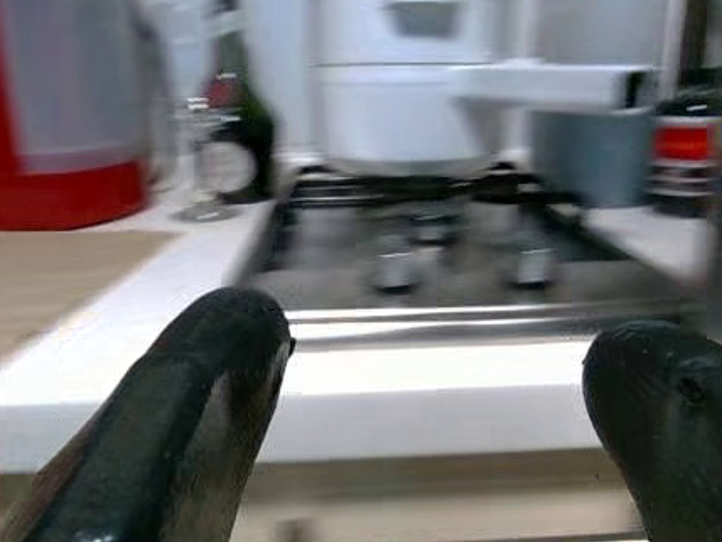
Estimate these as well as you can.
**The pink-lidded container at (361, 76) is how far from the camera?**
Not in the image.

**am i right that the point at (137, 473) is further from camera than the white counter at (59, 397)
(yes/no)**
No.

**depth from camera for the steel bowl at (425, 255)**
Not in this picture.

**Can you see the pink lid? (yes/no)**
No.

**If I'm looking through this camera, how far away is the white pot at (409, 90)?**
About 58.8 cm.

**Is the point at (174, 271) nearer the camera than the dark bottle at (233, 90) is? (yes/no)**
Yes.

